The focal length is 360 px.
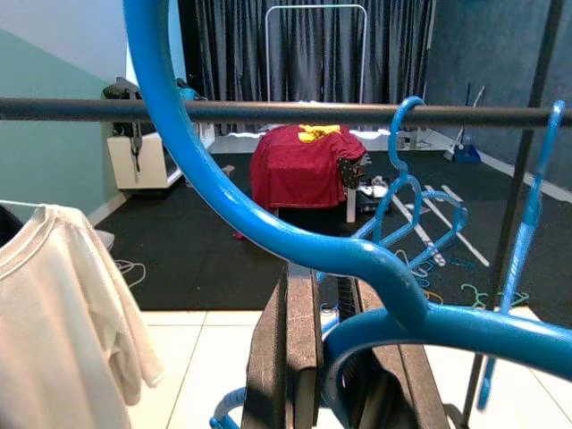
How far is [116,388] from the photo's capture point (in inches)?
20.04

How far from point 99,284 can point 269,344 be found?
490 mm

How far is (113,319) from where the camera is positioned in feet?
1.658

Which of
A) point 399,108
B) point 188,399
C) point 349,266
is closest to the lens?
point 349,266

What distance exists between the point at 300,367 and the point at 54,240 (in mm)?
455

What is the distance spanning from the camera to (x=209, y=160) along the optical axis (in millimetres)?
66

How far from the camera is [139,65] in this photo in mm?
64

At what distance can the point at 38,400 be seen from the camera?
0.422 meters

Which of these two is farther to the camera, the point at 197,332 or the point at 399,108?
the point at 197,332

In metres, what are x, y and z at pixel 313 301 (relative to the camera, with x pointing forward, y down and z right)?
(0.077, 0.020, 0.005)

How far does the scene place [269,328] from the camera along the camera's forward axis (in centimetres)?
7.4

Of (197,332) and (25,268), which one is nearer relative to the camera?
(25,268)

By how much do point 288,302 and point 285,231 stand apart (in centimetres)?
2.0

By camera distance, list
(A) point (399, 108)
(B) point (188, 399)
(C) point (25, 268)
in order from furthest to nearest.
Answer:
1. (B) point (188, 399)
2. (C) point (25, 268)
3. (A) point (399, 108)

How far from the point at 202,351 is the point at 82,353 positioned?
2.400 ft

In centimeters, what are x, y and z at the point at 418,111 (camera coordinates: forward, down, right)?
(28.2, -7.7, 10.3)

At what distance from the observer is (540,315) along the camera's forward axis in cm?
127.8

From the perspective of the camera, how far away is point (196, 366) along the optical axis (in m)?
1.096

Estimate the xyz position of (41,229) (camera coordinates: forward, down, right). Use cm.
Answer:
(41.4, 2.3, -28.5)

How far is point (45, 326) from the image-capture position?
0.419m

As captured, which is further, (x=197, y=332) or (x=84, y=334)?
(x=197, y=332)

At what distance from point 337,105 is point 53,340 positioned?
1.399 feet
